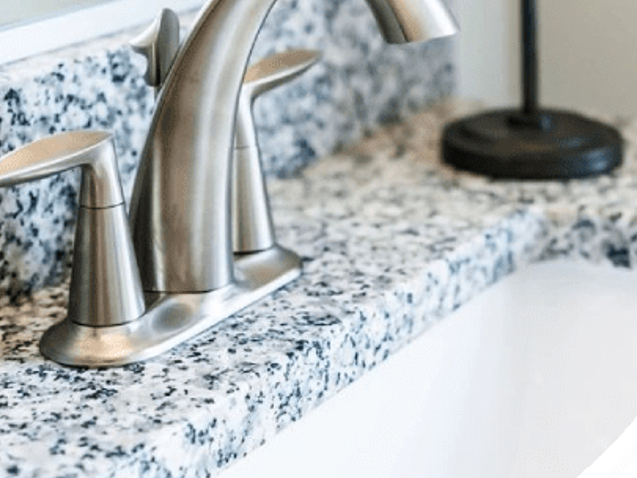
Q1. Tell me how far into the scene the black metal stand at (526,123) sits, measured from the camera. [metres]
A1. 1.495 m

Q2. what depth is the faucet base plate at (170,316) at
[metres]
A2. 1.222 m

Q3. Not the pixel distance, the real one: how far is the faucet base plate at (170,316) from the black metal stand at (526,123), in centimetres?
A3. 36.0 cm

